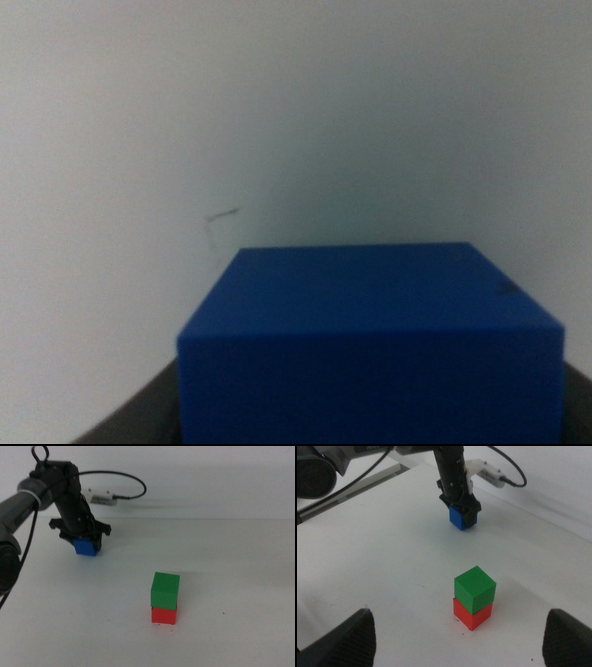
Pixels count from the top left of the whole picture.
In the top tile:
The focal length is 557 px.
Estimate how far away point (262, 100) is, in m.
0.141
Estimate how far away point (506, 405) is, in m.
0.085
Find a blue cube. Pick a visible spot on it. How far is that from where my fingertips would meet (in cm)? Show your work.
Where the fingertips would meet: at (363, 359), depth ≈ 11.9 cm
Blue cube: at (369, 339), depth ≈ 8.3 cm
Forward = object depth - fingertip depth = 8.3 - 11.9 = -3.6 cm
Right of the fingertips ≈ 0.0 cm
Down from the fingertips ≈ -1.1 cm
Distance = √(forward² + right² + down²) = √((-3.6)² + 0.0² + (-1.1)²) = 3.8 cm
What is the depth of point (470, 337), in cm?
8.4
